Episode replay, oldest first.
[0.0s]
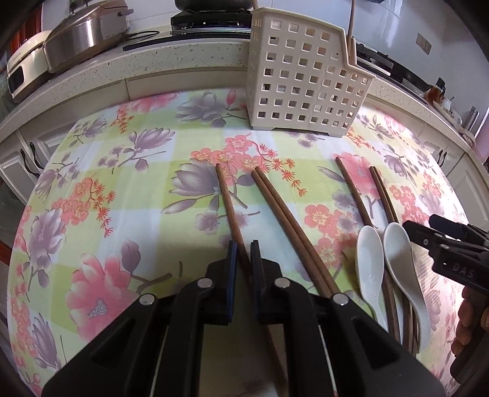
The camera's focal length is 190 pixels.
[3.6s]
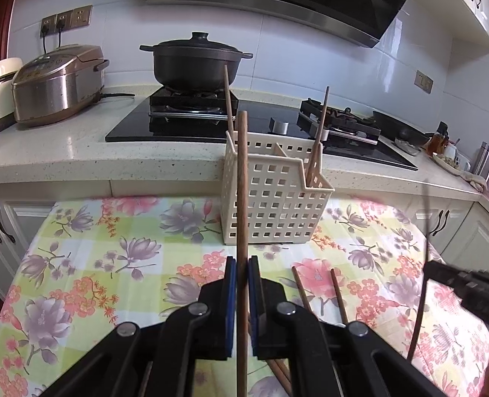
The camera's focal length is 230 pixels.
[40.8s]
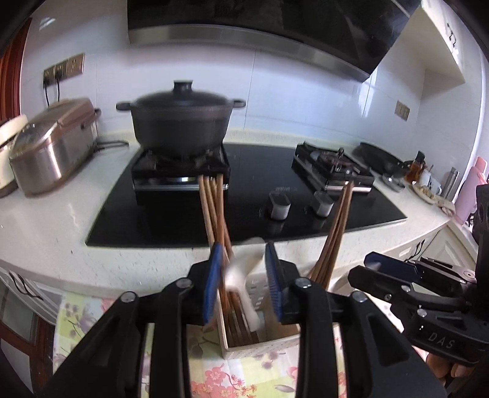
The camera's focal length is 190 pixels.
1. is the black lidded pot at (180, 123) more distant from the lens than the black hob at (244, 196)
nope
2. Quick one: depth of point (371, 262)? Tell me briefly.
Approximately 5.5 inches.
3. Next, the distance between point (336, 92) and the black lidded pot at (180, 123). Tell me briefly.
Straight line: 28.9 inches.
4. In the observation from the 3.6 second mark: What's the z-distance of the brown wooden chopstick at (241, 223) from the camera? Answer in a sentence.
It's about 5.1 inches away.
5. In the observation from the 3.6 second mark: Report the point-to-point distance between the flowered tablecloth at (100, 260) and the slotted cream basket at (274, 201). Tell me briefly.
About 10.0 inches apart.
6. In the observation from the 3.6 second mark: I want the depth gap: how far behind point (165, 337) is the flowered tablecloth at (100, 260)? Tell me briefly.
Around 8.2 inches deeper.
